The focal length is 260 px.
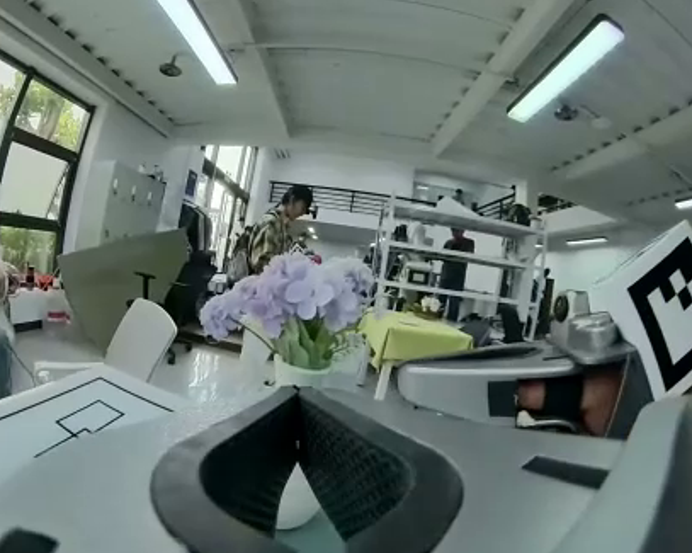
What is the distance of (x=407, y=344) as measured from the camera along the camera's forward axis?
1.648 meters

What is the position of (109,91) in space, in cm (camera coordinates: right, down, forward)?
(-244.8, -202.5, 162.7)

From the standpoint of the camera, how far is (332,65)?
1.900m

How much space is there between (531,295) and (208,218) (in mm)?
5149

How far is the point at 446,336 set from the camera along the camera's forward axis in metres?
1.653

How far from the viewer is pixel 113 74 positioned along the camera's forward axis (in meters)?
1.566

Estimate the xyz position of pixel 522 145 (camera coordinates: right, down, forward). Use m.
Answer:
(2.262, -1.566, 2.770)

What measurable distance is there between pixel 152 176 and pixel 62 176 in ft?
3.474

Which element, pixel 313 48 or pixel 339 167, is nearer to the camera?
pixel 313 48

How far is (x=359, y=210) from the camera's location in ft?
18.925

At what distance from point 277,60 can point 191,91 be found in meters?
1.224

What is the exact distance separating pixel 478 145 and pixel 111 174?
4.259 metres

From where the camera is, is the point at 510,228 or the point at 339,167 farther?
the point at 339,167

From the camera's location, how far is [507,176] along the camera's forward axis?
3207 millimetres

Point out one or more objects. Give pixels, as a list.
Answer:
- white pot (291, 499)

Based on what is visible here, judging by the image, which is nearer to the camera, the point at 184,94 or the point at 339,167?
the point at 184,94

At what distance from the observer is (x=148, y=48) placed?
140.0cm

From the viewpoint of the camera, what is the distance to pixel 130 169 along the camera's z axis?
1.982 metres
